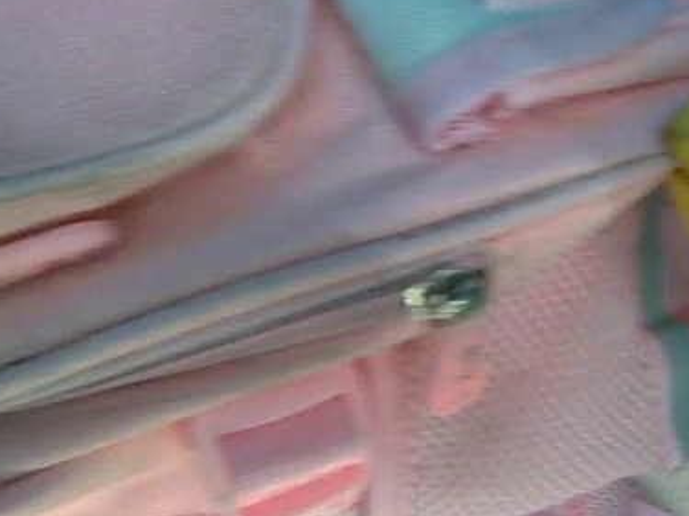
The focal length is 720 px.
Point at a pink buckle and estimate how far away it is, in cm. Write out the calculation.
Position in the image: (283, 450)
Endpoints: (217, 486), (367, 436)
Span in pixels = sqrt((367 - 217)^2 + (486 - 436)^2) = 158 px
Physical span ≈ 3.1 cm
Depth = focal length * physical span / span in pixels = 720 * 3.1 / 158 = 14.1 cm
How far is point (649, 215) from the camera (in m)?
0.16
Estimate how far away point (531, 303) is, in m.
0.15
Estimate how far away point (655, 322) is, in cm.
17.5
